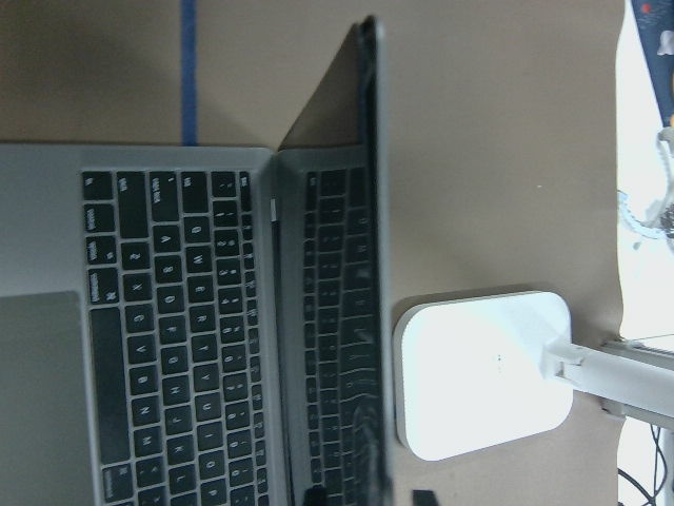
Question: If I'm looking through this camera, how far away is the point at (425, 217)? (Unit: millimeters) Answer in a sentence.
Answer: The point at (425, 217) is at a depth of 391 mm.

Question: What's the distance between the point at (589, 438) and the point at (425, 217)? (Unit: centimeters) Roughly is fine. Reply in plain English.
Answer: Straight-line distance, the point at (589, 438) to the point at (425, 217): 27 cm.

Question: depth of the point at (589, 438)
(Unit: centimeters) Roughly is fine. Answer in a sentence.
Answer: Seen from the camera, the point at (589, 438) lies at a depth of 46 cm.

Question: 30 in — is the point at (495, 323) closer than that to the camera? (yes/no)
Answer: Yes.

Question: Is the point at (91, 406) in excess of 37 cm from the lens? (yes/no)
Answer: No.

